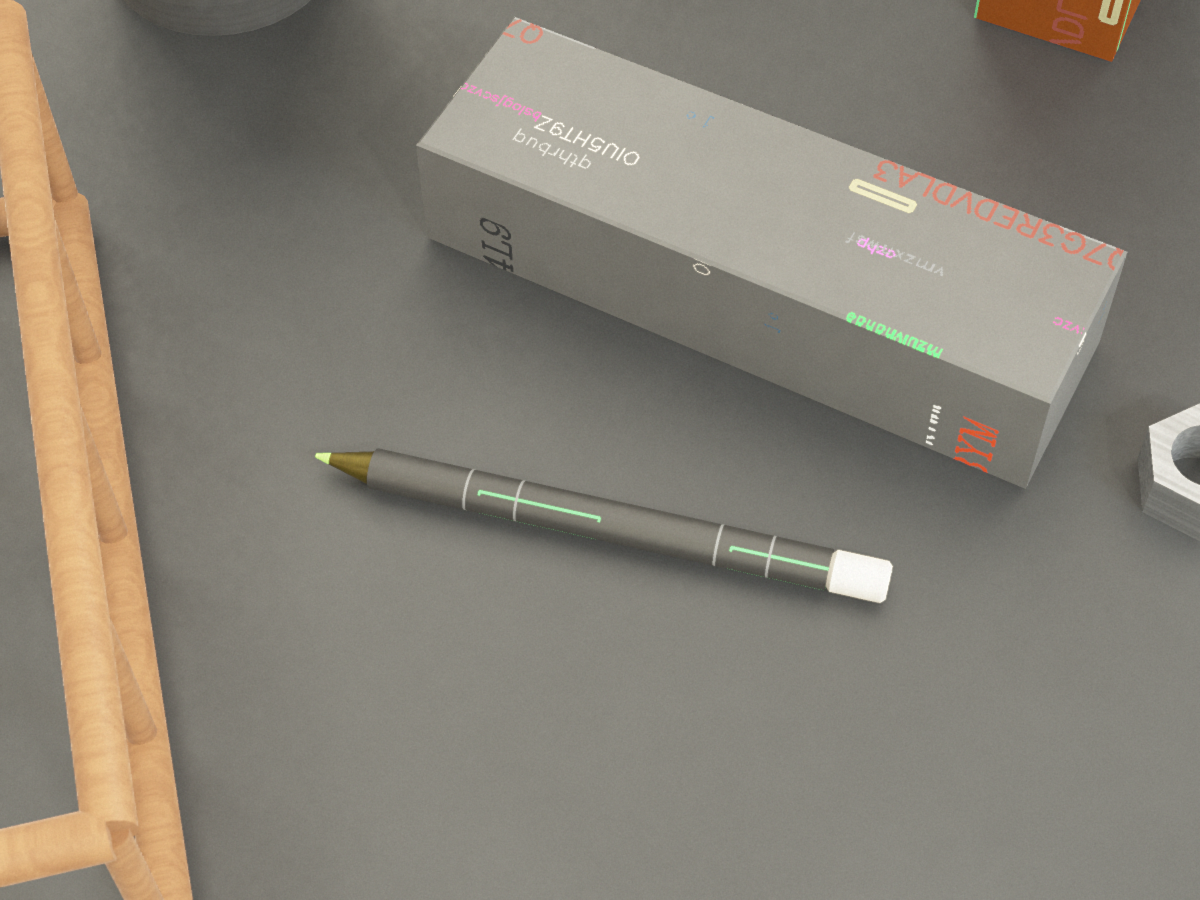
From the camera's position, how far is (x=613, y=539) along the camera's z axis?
1.585 ft

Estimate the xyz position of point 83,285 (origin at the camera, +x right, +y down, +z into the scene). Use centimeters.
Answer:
(-12.5, -4.0, 51.7)

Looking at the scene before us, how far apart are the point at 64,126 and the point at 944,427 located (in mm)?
243

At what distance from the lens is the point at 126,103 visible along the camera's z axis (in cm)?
56.4

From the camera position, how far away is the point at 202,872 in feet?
1.463

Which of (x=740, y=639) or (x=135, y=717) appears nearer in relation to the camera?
(x=135, y=717)

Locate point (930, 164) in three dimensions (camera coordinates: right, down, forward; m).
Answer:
(0.085, -0.073, 0.550)

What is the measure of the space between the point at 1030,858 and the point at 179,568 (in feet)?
0.651

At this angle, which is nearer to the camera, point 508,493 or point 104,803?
point 104,803

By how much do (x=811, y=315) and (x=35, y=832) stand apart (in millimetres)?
209

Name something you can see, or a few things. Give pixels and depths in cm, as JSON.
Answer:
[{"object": "pen", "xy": [618, 522], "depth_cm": 48.1}]

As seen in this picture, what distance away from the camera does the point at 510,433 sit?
505mm

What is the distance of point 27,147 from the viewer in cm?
45.4

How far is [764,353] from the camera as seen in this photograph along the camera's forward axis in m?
0.504

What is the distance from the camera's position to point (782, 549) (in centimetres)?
47.6

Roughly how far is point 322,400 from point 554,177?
0.077 meters

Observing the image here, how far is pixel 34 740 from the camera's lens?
0.463 meters
